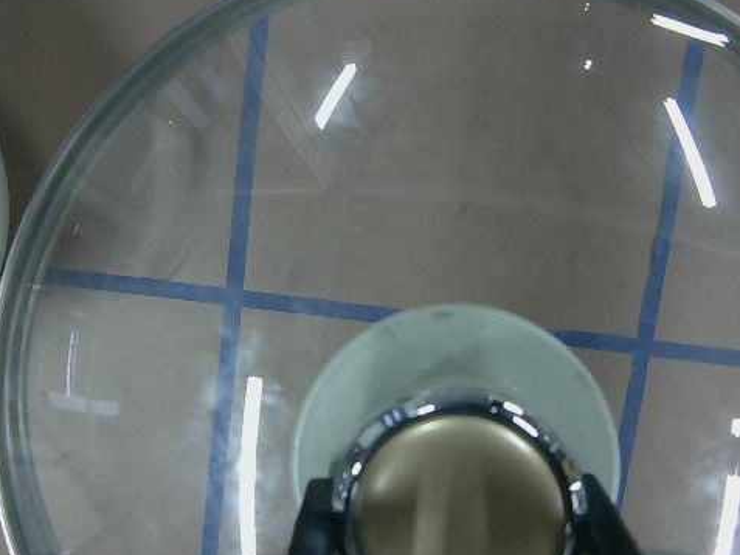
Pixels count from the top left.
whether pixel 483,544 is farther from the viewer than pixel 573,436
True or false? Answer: false
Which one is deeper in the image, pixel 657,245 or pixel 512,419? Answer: pixel 657,245
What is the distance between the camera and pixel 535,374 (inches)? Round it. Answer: ~6 in
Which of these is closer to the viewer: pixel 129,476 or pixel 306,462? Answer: pixel 306,462
